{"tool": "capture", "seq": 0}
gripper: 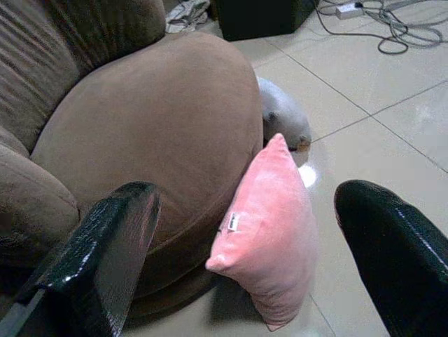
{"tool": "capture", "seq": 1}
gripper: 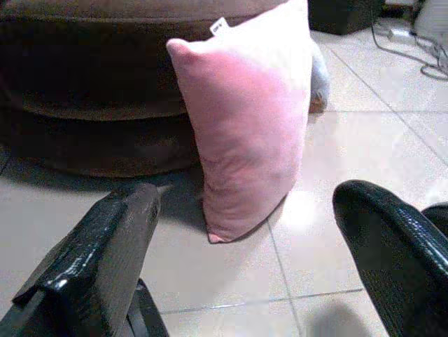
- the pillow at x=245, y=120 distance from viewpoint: 16 inches
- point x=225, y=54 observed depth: 14 inches
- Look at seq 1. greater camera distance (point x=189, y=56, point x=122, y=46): point x=122, y=46
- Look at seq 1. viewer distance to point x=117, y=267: 3 inches
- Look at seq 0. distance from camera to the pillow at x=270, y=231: 19 inches
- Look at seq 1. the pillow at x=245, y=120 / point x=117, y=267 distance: 14 inches
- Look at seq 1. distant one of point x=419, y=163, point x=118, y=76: point x=419, y=163
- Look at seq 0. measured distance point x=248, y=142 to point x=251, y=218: 7 inches
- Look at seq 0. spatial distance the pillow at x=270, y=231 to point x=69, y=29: 29 inches
